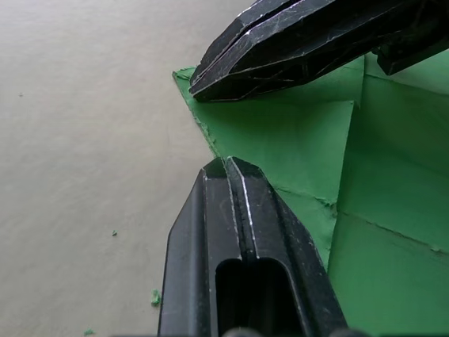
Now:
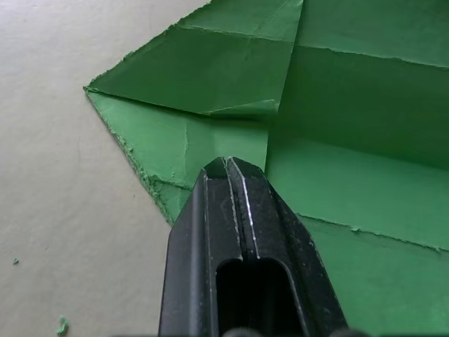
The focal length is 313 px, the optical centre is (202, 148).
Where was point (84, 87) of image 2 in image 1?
[173, 72]
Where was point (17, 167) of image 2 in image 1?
[112, 145]
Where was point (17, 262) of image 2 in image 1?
[115, 234]
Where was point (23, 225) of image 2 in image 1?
[119, 201]
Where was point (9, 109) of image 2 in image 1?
[104, 87]
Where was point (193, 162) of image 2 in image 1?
[276, 159]
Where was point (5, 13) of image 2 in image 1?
out of view
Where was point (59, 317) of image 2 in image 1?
[153, 289]
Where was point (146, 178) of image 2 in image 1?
hidden
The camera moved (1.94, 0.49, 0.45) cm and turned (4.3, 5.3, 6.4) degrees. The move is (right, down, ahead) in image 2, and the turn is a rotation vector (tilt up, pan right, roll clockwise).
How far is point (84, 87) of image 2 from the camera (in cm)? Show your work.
Same point in image 1: (173, 72)
Lens distortion: small
With the camera's turn undone = (173, 72) rotated by (-4.3, -5.3, -6.4) degrees = (137, 101)
Shift in x = 137 - 84 = 53 px
Pixels from centre = 137 - 202 = -65 px
Depth = (focal length · move right - pixels from centre · move ahead) / shift = (313 · 1.94 - (-65) · 0.45) / 53 = (607.22 - (-29.25)) / 53 = 636.47 / 53 = 12.0 cm
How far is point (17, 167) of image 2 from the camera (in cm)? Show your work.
Same point in image 1: (112, 145)
Lens distortion: small
With the camera's turn undone = (112, 145) rotated by (-4.3, -5.3, -6.4) degrees = (81, 181)
Shift in x = 81 - 17 = 64 px
Pixels from centre = 81 - 202 = -121 px
Depth = (focal length · move right - pixels from centre · move ahead) / shift = (313 · 1.94 - (-121) · 0.45) / 64 = (607.22 - (-54.45)) / 64 = 661.67 / 64 = 10.3 cm
